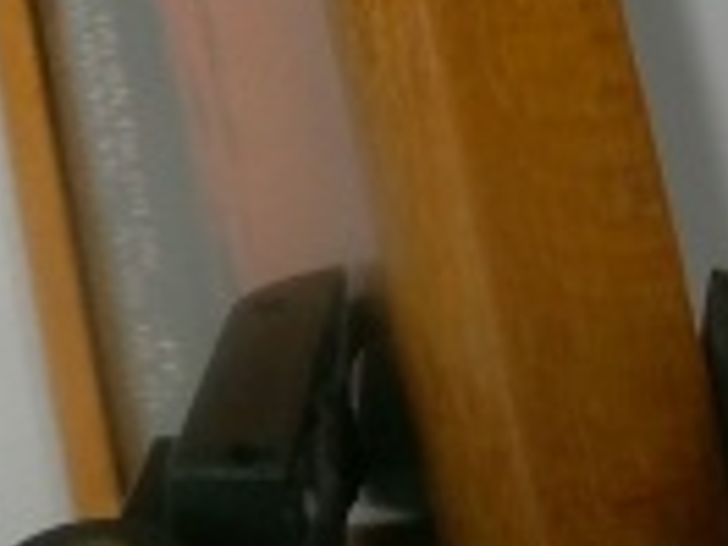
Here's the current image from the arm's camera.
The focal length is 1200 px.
Measured from the camera, the point at (548,399) is 3.4 in away.
Between the point at (648,372) and the point at (719,201), the one closer to the camera is the point at (648,372).
The point at (443,30) lies at roughly 3.5 in from the camera.
